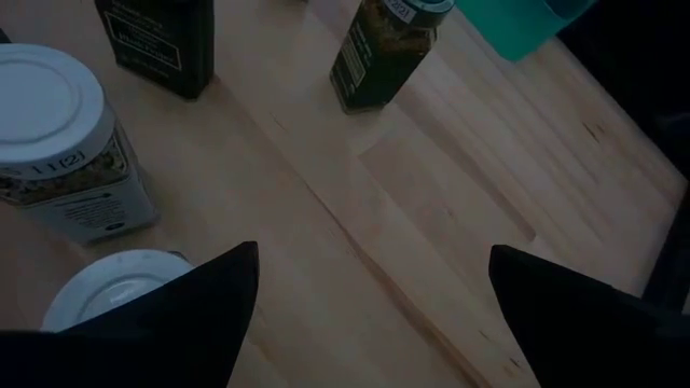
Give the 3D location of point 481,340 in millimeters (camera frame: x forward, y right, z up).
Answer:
(256, 99, -106)

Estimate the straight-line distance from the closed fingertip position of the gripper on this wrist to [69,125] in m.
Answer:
0.110

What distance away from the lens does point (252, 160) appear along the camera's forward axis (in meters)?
0.245

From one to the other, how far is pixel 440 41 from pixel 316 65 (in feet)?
0.471

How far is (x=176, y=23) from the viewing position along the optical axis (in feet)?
0.602

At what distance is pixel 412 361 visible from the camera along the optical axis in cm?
23.4

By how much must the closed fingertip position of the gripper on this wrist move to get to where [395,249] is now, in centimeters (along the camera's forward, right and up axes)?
(14.9, 2.4, -2.1)

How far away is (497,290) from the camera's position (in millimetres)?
104

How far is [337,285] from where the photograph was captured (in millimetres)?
235

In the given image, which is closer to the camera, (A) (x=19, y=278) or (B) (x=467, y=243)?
(A) (x=19, y=278)

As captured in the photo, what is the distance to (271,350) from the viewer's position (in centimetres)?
20.8

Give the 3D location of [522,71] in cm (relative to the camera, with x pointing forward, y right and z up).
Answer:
(38.3, 19.3, 13.7)

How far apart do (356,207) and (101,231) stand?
0.511ft

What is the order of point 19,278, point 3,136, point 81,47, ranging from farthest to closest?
1. point 81,47
2. point 19,278
3. point 3,136

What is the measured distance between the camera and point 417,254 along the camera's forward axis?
0.861 feet

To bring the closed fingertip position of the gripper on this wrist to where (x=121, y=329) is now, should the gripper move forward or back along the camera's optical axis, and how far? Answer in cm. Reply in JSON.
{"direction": "back", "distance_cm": 5.3}

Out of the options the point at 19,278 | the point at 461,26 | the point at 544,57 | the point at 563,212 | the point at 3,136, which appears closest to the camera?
the point at 3,136

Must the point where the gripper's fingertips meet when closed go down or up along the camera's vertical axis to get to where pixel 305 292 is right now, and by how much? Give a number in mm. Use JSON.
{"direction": "down", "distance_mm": 44}

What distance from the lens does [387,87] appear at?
0.863 feet

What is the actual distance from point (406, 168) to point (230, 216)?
0.142m

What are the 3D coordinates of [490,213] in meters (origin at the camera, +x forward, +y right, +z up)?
(0.299, 0.122, -0.016)

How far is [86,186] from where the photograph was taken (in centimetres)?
13.6

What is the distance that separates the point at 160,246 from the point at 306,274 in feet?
0.296

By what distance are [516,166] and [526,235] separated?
0.067 m

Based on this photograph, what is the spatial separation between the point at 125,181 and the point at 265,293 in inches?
4.20

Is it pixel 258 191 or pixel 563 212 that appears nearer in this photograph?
pixel 258 191

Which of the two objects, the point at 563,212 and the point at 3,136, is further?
the point at 563,212
